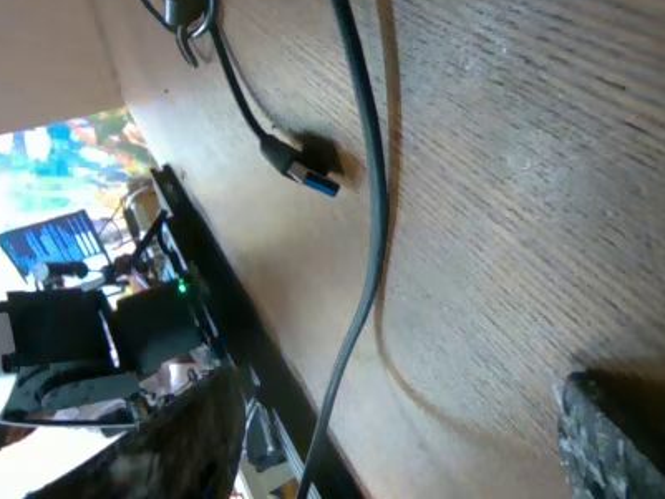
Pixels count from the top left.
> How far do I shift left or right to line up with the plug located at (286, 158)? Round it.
4 cm left.
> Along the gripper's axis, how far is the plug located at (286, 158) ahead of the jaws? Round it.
~9 cm.
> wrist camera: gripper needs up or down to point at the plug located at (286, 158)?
Up.
